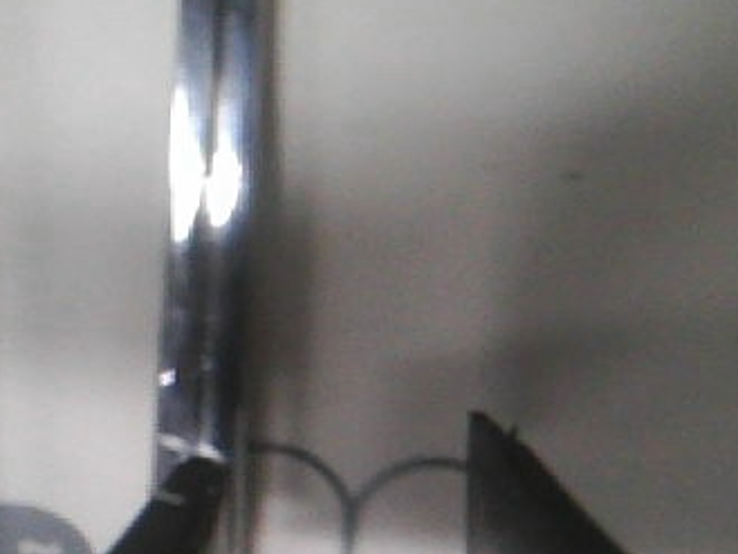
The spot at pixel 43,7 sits one hundred twenty-five millimetres from the camera.
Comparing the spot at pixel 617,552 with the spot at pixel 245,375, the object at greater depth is the spot at pixel 245,375.
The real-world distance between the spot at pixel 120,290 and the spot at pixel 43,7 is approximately thirty-five millimetres.
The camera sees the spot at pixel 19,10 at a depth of one hundred twenty-five millimetres.
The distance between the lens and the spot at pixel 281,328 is one hundred thirty-five millimetres.
